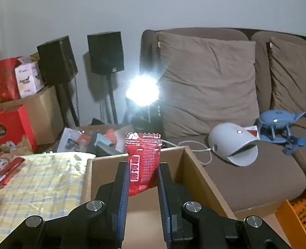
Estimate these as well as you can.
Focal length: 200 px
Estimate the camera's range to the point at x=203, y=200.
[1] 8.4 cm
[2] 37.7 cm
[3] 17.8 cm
2
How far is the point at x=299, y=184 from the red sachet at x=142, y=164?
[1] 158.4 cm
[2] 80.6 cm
2
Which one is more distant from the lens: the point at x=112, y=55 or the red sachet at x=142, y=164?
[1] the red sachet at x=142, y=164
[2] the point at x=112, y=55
2
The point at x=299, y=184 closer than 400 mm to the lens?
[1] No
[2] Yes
1
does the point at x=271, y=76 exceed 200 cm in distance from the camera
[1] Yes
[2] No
2
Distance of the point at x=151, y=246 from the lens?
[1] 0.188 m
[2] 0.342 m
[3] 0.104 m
2
